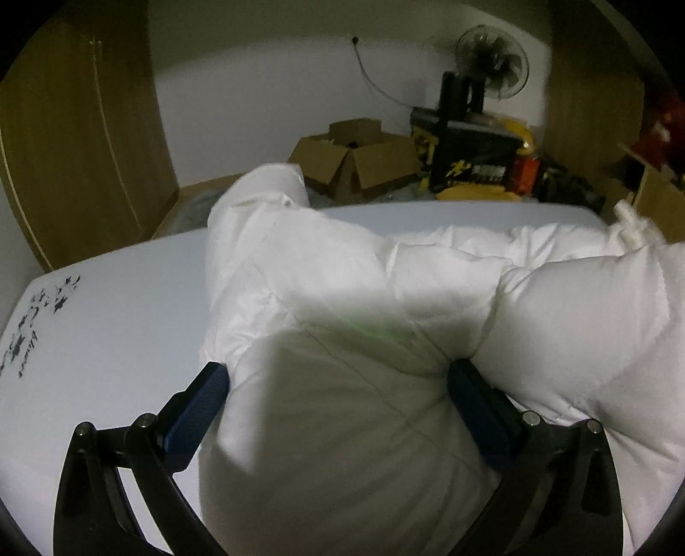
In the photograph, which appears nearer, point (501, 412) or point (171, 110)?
point (501, 412)

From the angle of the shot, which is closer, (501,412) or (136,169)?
(501,412)

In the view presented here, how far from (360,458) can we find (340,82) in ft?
4.972

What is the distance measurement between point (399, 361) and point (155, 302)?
0.256 meters

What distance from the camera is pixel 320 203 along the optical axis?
100.6cm

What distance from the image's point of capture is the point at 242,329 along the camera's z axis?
0.388 feet

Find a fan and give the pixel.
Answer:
[492, 64]

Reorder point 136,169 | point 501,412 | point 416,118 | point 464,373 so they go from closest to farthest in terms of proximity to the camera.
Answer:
point 501,412, point 464,373, point 136,169, point 416,118

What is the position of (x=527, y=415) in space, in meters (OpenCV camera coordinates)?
(0.061, 0.042, 0.061)

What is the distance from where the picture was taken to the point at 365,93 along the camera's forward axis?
1.137 meters

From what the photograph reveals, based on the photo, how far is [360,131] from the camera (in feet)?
3.574

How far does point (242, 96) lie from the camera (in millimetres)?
1064

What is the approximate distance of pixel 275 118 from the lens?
1.183 m

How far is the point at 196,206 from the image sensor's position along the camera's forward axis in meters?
1.206

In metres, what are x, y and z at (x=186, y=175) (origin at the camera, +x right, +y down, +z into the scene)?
(-0.921, -0.663, 1.298)

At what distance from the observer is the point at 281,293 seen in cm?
12.4

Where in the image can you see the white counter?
[107,342]

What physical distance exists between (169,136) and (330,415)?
168.3cm

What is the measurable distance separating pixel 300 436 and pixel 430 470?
0.049m
